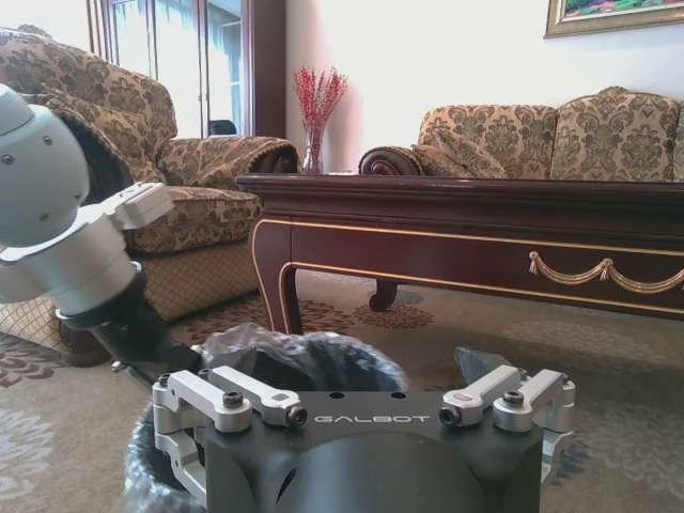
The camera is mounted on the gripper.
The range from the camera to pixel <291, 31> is 3.09 meters.
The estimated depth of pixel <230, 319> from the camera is 1.48 meters.
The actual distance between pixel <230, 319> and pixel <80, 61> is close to 1.14 meters.
